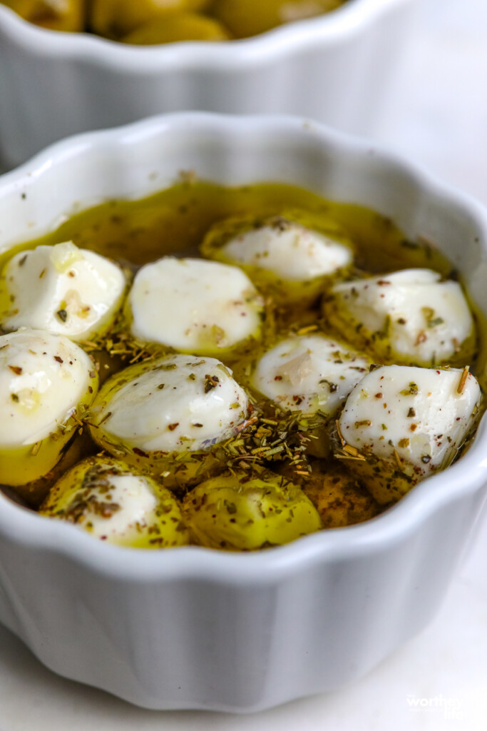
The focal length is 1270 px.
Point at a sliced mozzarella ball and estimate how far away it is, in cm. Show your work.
Position in the image: (169, 410)
Edges: (93, 426), (244, 394)
Span in pixels = sqrt((244 - 93)**2 + (426 - 394)**2) = 154 px
True span ~ 2.5 cm
Depth = focal length * true span / span in pixels = 1270 * 2.5 / 154 = 20.6 cm
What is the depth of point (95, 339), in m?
0.23
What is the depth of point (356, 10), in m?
0.27
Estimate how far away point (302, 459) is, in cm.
20.7
